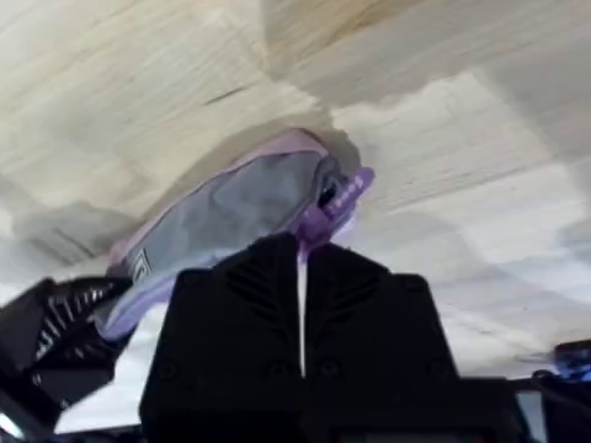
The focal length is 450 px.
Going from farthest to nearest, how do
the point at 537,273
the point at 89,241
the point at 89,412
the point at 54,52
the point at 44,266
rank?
the point at 89,412 > the point at 44,266 > the point at 89,241 > the point at 537,273 > the point at 54,52

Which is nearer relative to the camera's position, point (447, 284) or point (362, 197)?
point (362, 197)

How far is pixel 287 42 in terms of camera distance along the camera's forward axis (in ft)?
0.817

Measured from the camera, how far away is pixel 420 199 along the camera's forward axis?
1.069 ft

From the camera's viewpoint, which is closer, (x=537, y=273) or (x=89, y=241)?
(x=537, y=273)

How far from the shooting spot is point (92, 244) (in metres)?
0.404

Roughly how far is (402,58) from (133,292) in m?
0.241

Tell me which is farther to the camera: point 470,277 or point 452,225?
point 470,277

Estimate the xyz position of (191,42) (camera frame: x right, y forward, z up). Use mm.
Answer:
(-59, 255, 102)

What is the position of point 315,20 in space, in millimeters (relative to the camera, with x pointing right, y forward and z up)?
(11, 238, 107)

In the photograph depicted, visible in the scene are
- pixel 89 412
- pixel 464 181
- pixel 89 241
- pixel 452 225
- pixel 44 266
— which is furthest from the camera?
pixel 89 412

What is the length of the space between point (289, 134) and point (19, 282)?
351 mm

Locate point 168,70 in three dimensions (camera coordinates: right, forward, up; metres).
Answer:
(-0.076, 0.269, 0.090)

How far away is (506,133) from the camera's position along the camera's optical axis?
278 millimetres

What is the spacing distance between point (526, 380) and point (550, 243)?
0.233 meters

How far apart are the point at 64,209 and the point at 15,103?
101mm

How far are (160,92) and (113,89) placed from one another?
0.030 m

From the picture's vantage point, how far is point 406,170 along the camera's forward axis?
30.7 cm

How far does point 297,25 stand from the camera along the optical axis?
241mm

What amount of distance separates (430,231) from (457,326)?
145mm

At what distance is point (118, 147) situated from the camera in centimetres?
31.8

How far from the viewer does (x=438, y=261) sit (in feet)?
1.228

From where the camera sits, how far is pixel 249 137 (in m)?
0.300
